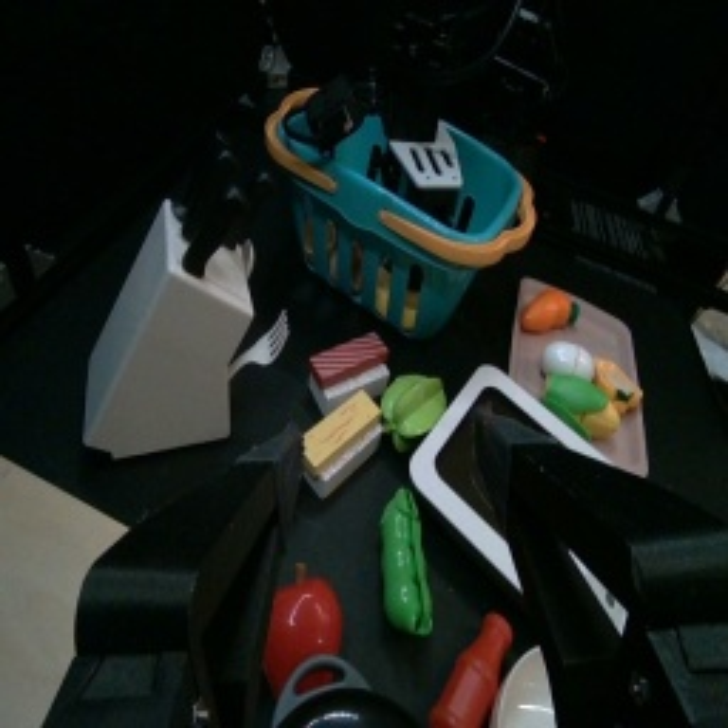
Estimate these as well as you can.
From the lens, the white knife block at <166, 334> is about 10.8 inches away.
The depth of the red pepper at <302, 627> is 9.5 inches.
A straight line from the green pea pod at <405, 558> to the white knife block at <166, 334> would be 7.2 inches long.
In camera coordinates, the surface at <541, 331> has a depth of 17.8 inches.
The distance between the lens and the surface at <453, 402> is 14.0 inches.
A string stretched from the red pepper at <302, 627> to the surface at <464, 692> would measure 3.6 inches.
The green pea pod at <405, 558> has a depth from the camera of 11.1 inches.
